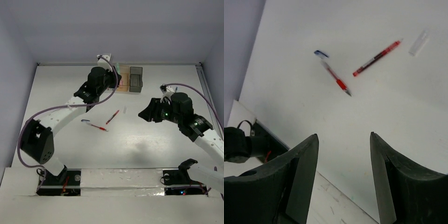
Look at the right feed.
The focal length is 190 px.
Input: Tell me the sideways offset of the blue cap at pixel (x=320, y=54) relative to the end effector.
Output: Left by 0.068 m
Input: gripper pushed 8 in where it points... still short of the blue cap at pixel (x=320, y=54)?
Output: Yes
